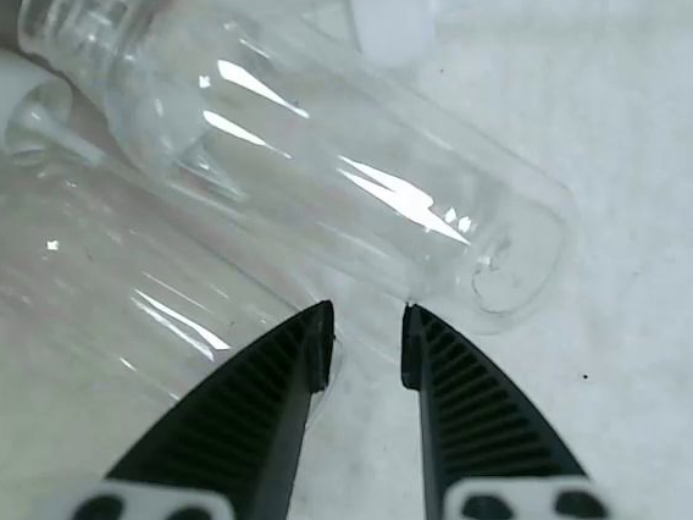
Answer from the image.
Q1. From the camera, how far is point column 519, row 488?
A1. 7.5 centimeters

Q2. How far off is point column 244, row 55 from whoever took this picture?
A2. 15.1 centimeters

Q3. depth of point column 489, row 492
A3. 7.4 centimeters

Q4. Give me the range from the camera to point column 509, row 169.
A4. 15.4 centimeters

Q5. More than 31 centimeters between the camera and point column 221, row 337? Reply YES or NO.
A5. NO

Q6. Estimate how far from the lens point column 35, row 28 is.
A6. 14.5 centimeters

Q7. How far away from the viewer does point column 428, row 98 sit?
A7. 15.1 centimeters

